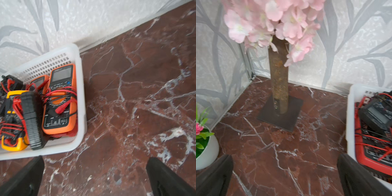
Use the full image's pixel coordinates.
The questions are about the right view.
Prompt: Before grasping the basket at pixel (351, 118), does the gripper need to go left?
Response: No.

Prompt: From the fingertips, how far forward (along the gripper axis) is the basket at pixel (351, 118)?
Response: 0.160 meters.

